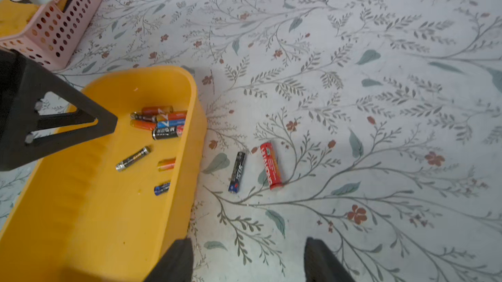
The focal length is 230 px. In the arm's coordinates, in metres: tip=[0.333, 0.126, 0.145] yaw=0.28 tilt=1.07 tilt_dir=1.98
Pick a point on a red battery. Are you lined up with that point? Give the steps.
Red battery: at (271, 164)
Where the gripper would land if lowered straight down: (284, 272)
Error right in the image ≈ -0.005 m
Error up in the image ≈ 0.089 m
Image right, in the arm's axes = (cos(yaw), sin(yaw)) = (cos(0.28), sin(0.28)) = (0.961, 0.276)
Image up, in the arm's axes = (-sin(yaw), cos(yaw)) = (-0.276, 0.961)
Move = error right * image right + error up * image up = -0.005 * (0.961, 0.276) + 0.089 * (-0.276, 0.961) = (-0.029, 0.084) m
New position = tip + move = (0.333, 0.126) + (-0.029, 0.084) = (0.304, 0.210) m
Length of the move = sqrt((-0.029)^2 + 0.084^2) = 0.089 m
Lined up (within 0.02 m)? 0.089 >= 0.02, so no
